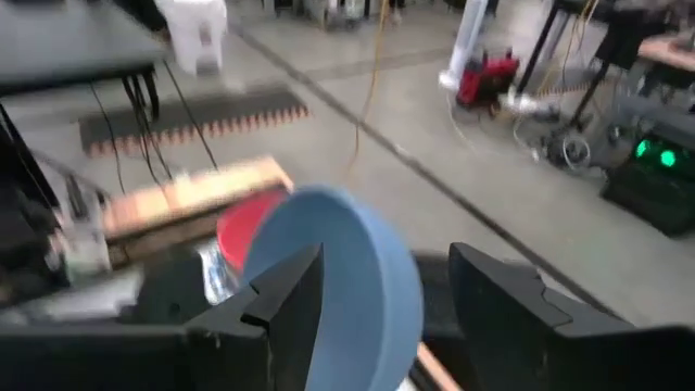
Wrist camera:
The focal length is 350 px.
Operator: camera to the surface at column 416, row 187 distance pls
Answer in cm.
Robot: 210
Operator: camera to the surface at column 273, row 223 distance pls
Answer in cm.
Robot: 24
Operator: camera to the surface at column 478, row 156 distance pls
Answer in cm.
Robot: 244
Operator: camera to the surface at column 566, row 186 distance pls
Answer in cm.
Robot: 229
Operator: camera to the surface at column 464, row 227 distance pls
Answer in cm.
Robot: 188
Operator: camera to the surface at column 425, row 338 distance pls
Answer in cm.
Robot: 78
